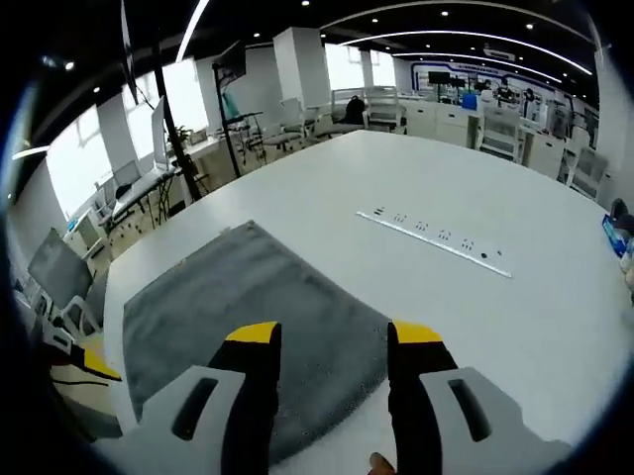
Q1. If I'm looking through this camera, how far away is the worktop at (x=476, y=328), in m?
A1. roughly 0.173 m

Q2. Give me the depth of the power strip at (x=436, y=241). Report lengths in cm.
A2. roughly 29.2 cm

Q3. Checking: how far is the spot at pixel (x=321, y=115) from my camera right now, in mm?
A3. roughly 2846 mm

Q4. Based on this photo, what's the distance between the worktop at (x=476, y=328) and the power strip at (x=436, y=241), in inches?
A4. roughly 5.9 in

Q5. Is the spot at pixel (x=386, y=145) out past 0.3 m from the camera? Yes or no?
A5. yes

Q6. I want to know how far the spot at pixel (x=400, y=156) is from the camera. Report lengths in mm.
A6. roughly 592 mm

